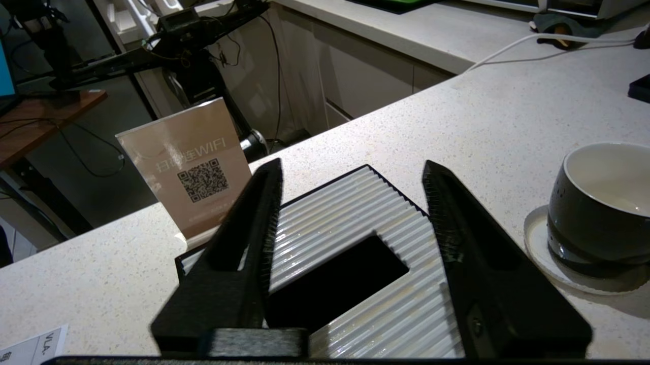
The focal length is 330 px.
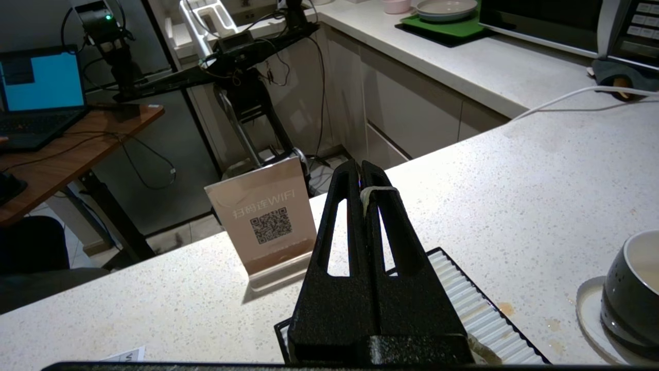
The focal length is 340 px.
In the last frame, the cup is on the right.
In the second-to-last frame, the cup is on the right.
